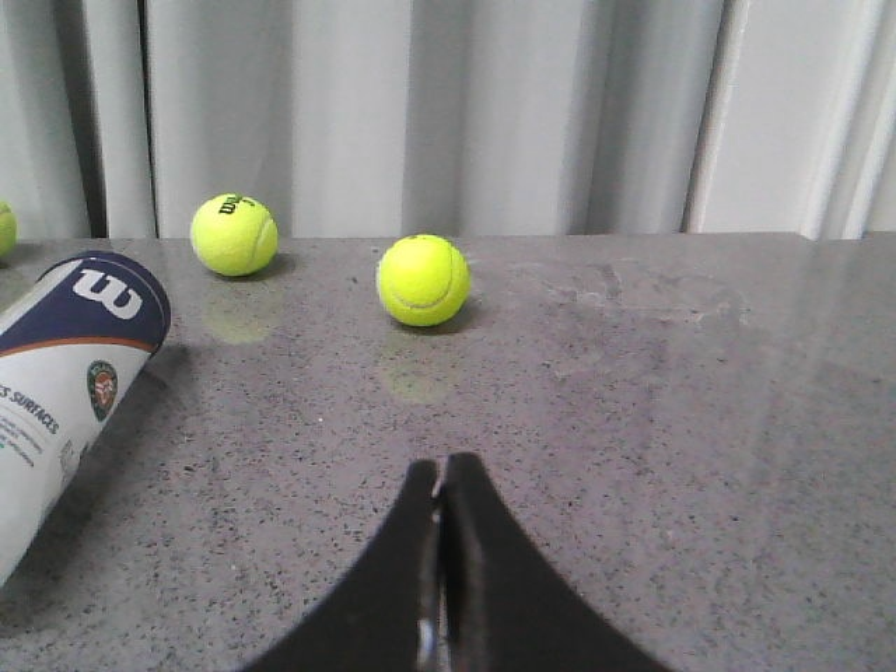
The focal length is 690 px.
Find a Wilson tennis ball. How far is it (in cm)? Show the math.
Location: (234, 230)
Endpoints: (214, 197), (252, 272)
Span in pixels = √((252 − 214)² + (272 − 197)²) = 84 px
True span ≈ 6.7 cm
Distance = focal length × true span / span in pixels = 690 × 6.7 / 84 = 55.0 cm
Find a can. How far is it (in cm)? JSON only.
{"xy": [79, 336], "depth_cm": 33.9}
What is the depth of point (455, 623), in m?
0.092
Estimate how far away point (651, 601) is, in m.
0.284
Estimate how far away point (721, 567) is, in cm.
30.2
